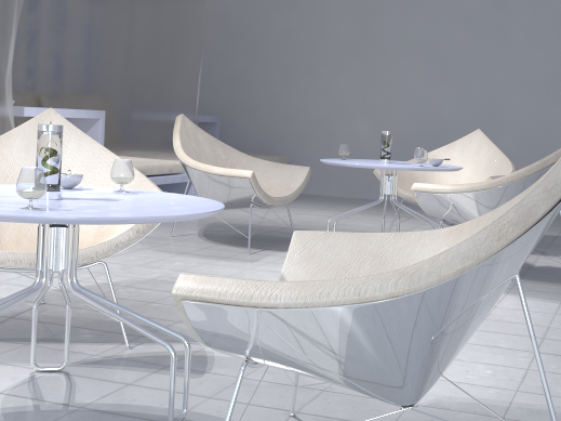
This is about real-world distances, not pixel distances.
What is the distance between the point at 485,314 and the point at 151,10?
233 inches

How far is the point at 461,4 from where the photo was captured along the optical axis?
9.13 meters

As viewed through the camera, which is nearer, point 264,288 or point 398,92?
point 264,288

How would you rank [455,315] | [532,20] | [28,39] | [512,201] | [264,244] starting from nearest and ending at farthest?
1. [455,315]
2. [512,201]
3. [264,244]
4. [28,39]
5. [532,20]

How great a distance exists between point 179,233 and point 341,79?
157 inches

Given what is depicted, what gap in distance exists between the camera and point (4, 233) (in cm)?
340

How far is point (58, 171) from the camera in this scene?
2.39 metres

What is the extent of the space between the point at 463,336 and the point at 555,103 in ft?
24.4

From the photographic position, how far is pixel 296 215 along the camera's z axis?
7.58 m

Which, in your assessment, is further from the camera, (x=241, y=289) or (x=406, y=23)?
(x=406, y=23)

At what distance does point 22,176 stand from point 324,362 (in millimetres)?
803

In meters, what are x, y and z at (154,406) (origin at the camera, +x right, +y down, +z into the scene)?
(-0.33, 0.51, 2.54)

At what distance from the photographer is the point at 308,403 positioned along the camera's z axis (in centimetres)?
263

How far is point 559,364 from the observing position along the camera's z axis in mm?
3207

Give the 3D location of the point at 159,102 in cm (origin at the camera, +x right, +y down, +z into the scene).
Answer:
(-95, -85, 751)

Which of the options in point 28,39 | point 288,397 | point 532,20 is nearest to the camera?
point 288,397

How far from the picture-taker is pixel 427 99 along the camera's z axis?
9.32m

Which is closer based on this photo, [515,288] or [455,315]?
[455,315]

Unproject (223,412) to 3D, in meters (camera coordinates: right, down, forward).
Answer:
(-0.15, 0.52, 2.51)

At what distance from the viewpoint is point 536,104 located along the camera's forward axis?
8.96 metres

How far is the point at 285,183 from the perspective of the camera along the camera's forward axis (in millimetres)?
5900

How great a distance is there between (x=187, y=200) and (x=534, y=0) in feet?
23.4

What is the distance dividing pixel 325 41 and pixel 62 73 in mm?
2984
